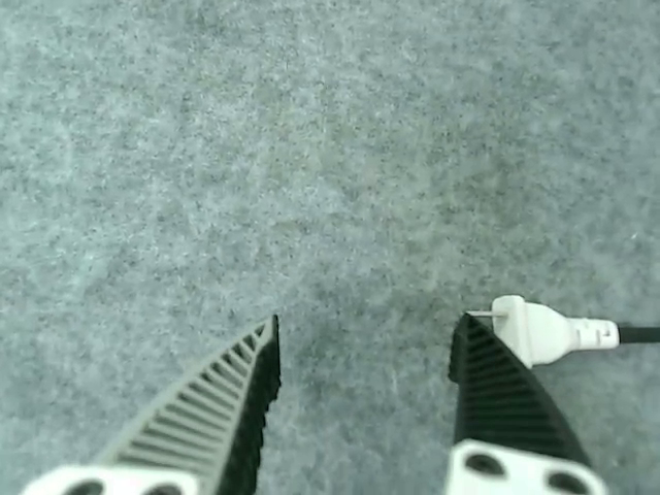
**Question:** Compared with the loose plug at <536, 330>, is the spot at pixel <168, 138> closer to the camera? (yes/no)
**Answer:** no

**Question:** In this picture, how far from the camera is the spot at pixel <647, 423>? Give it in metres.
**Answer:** 0.155 m

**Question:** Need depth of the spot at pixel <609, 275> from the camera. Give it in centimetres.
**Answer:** 16.7 cm

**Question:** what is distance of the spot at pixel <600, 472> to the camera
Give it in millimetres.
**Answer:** 151 mm

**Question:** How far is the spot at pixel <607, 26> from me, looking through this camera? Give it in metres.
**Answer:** 0.193 m

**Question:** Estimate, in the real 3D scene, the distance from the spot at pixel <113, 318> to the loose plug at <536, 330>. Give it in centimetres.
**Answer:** 13.6 cm

